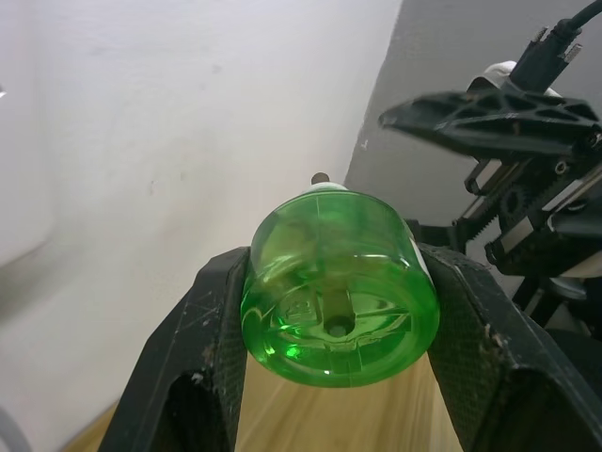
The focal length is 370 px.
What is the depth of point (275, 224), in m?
0.094
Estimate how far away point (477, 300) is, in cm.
6.7
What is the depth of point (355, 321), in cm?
8.0
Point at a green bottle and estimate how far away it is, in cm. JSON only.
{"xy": [340, 310], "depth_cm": 7.7}
